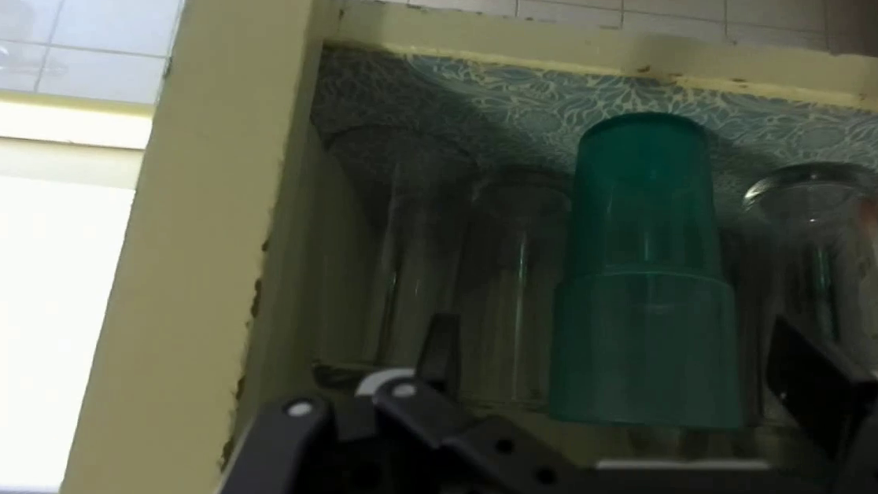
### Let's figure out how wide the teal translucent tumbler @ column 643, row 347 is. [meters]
Roughly 0.067 meters.

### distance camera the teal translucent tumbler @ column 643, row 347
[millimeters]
Around 230 millimeters.

